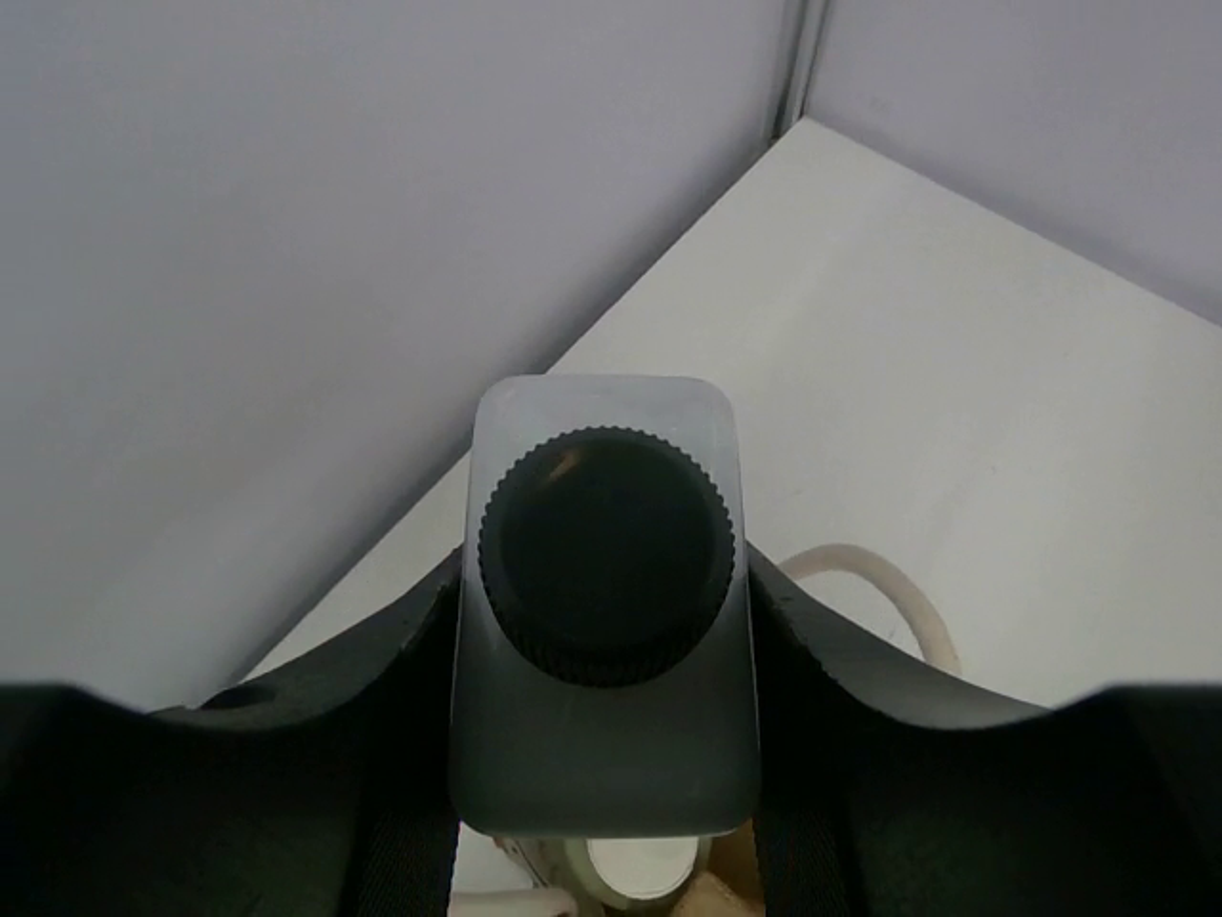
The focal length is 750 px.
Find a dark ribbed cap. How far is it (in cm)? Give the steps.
Location: (606, 545)
Edge pixels: (607, 428), (607, 686)
Apparent size = 686 - 428 = 258 px
Real size: about 3.3 cm
Distance = focal length * real size / apparent size = 750 * 3.3 / 258 = 9.6 cm
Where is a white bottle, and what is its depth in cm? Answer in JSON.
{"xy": [602, 747], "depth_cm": 10.1}
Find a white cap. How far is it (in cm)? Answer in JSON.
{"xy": [640, 870], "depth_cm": 30.2}
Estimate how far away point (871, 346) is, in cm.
59.4
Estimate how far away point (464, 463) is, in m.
0.56
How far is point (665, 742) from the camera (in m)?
0.10
